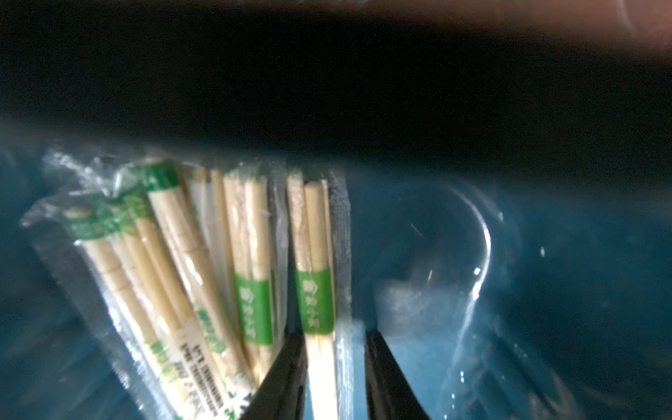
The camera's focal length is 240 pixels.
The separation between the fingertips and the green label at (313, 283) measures 3.1 cm.
